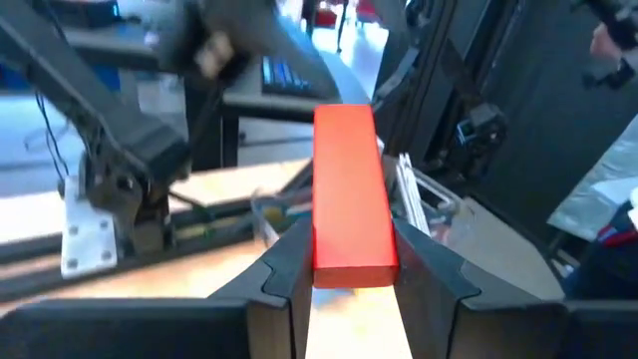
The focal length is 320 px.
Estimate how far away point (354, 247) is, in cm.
9.4
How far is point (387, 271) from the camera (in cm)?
9.3
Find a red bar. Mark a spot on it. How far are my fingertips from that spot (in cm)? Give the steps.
Where the fingertips would meet: at (351, 239), depth ≈ 11.0 cm
Red bar: at (353, 234), depth ≈ 9.7 cm
Forward = object depth − fingertip depth = 9.7 − 11.0 = -1.3 cm
Right of the fingertips ≈ -0.1 cm
Down from the fingertips ≈ -0.3 cm
Total distance = √(forward² + right² + down²) = √((-1.3)² + (-0.1)² + (-0.3)²) = 1.3 cm
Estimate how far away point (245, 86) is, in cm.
78.6
